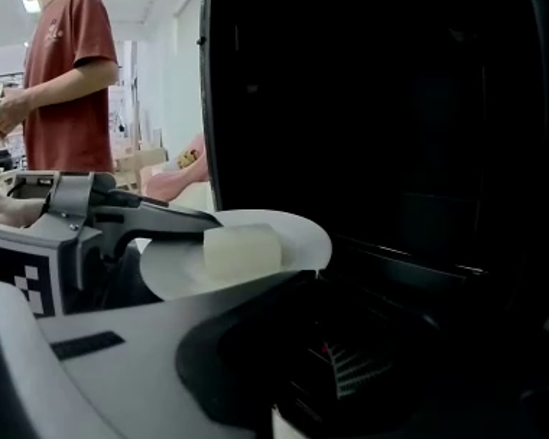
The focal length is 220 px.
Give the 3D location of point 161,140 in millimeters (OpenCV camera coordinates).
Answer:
(-1719, -1083, 2998)

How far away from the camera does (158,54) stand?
2.585 m

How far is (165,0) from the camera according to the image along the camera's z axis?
1.962 meters

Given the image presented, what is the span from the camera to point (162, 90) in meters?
2.700

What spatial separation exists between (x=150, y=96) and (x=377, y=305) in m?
4.145

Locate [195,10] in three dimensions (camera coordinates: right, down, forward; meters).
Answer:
(-1.002, -2.200, 1.709)

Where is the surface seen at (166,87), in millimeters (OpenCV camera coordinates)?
(-1568, -1721, 2577)

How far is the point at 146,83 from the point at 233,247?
4.313 m

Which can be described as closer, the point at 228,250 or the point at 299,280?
the point at 299,280

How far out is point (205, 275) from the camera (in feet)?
0.515

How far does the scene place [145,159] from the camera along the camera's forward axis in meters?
2.517

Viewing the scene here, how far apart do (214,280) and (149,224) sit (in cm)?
6.9

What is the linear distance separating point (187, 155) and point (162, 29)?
2.576m

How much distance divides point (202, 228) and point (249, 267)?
57 millimetres

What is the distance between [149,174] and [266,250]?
1.685 metres

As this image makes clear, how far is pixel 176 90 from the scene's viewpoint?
94.15 inches

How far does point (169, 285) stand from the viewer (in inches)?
5.75

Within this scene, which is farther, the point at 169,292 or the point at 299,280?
the point at 169,292

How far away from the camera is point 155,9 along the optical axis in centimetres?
219.5

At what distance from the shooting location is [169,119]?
2.706 meters
